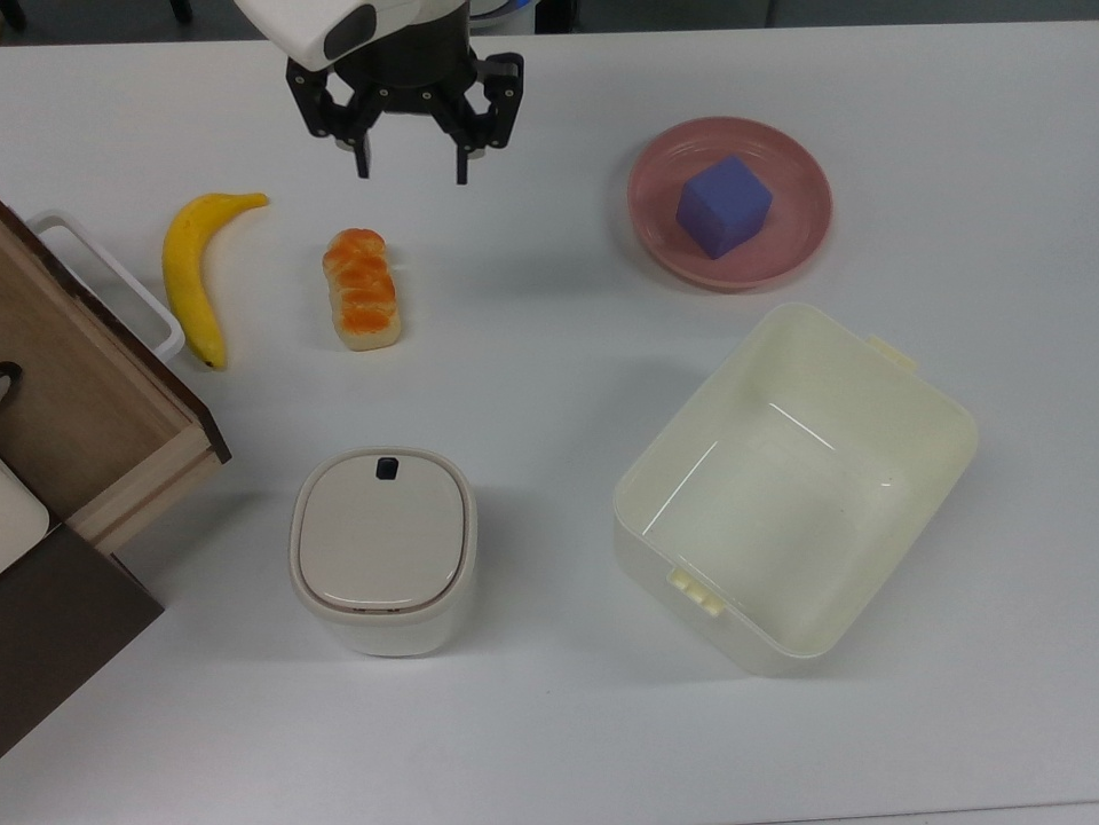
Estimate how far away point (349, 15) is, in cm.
48.8
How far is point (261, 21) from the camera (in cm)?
49.0
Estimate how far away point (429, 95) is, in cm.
60.2
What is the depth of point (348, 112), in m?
0.653
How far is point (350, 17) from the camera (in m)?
0.490
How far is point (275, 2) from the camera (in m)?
0.485
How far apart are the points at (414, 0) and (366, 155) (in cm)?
19.6
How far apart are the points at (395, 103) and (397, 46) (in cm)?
8.0
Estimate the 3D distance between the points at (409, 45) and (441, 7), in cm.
3.2
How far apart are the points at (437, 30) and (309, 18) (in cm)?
8.2
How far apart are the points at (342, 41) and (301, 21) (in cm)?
2.4
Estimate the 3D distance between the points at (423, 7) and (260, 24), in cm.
8.0
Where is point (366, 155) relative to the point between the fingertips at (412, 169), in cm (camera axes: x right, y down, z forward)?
-3.0, -0.7, -0.9
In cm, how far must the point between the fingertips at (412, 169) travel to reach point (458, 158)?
4.4
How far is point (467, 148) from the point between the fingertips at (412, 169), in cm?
5.8
